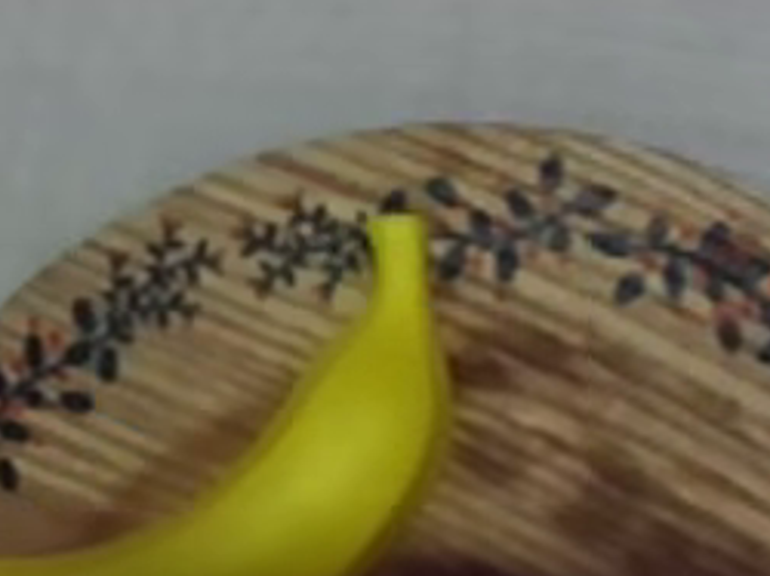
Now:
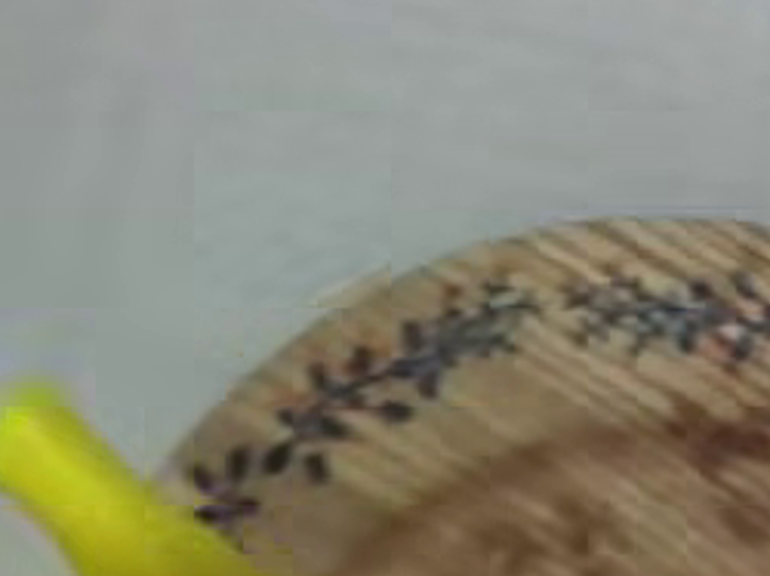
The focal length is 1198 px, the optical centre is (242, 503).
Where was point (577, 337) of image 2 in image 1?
[261, 285]
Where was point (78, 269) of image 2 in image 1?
out of view
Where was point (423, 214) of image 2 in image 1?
[83, 180]
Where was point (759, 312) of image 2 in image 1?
[466, 221]
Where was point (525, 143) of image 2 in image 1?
[182, 81]
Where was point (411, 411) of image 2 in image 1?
[92, 398]
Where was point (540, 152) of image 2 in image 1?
[199, 88]
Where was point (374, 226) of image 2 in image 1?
[34, 203]
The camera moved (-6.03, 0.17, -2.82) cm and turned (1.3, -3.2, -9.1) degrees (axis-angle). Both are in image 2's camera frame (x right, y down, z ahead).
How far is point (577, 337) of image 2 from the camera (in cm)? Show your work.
Match in image 1: (261, 285)
Lens distortion: too large to triangulate
Depth by eye ≈ 30.1 cm
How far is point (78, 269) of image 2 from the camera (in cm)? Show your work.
Match in image 1: out of view, so can't triangulate
Depth by eye ≈ 35.0 cm
